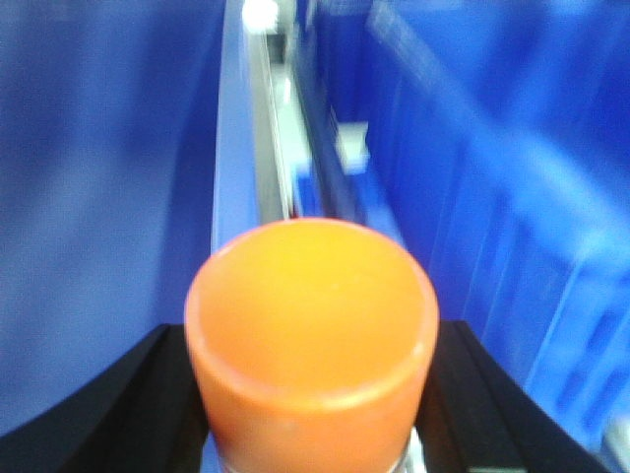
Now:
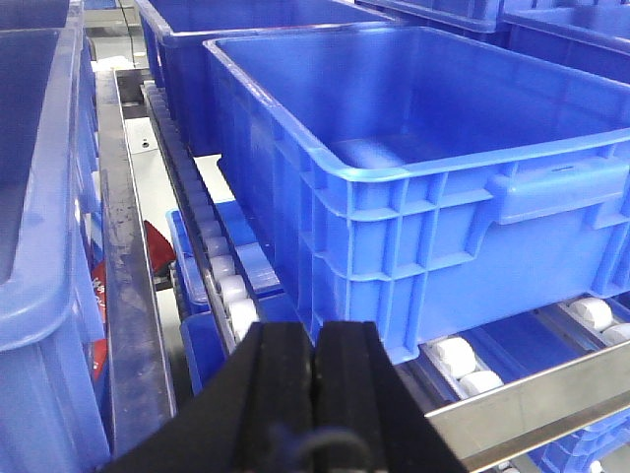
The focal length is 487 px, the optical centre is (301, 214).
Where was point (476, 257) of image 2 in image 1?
out of view
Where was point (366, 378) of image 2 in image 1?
on the gripper
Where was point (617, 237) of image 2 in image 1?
out of view
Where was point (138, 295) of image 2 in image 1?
hidden
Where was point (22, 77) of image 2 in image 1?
[180, 38]
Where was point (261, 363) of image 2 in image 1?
on the gripper
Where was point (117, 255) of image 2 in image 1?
hidden
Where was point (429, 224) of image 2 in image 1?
out of view
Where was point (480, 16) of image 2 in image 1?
out of view
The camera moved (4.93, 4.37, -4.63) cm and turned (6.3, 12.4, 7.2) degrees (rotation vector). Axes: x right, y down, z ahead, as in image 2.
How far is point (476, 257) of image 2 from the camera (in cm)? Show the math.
Match in image 1: out of view, so can't triangulate
Estimated depth ~ 34.6 cm
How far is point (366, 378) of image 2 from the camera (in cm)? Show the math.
Match in image 1: it moves with the camera, so can't triangulate
Estimated depth ~ 9.1 cm
